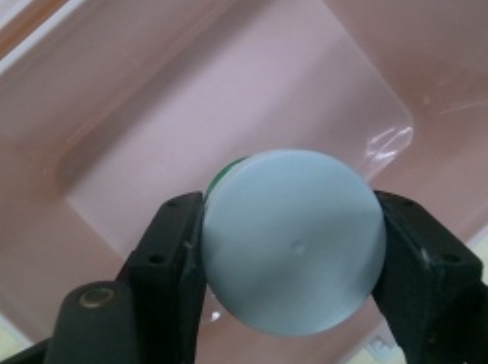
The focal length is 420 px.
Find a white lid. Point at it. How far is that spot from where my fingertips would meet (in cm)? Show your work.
Where the fingertips would meet: pixel (282, 226), depth ≈ 11.4 cm
White lid: pixel (294, 232), depth ≈ 8.9 cm
Ahead = object depth − fingertip depth = 8.9 − 11.4 = -2.5 cm
Right of the fingertips ≈ 0.0 cm
Down from the fingertips ≈ 0.0 cm
Total distance = √(ahead² + right² + down²) = √((-2.5)² + 0.0² + 0.0²) = 2.5 cm
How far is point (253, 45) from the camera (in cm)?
26.2
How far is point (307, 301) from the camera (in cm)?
9.0
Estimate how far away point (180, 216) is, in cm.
9.1
